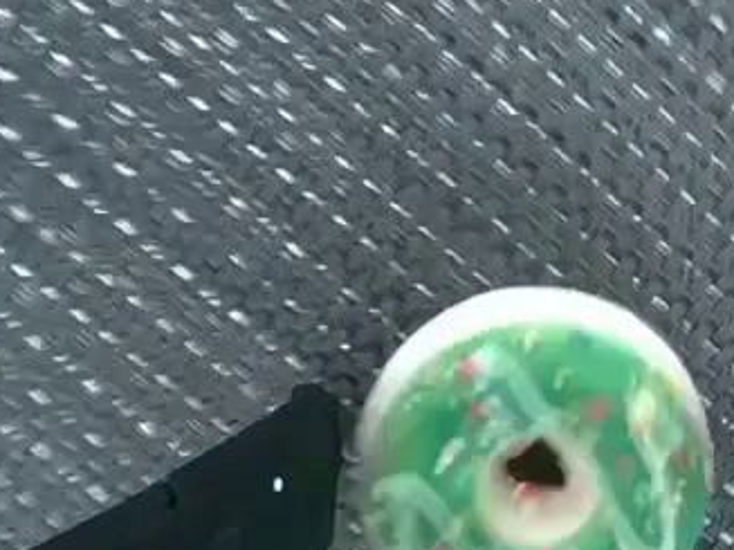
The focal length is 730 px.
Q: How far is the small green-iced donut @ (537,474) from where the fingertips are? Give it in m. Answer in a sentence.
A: Measured at the fingertips, my distance to the small green-iced donut @ (537,474) is 0.016 m.
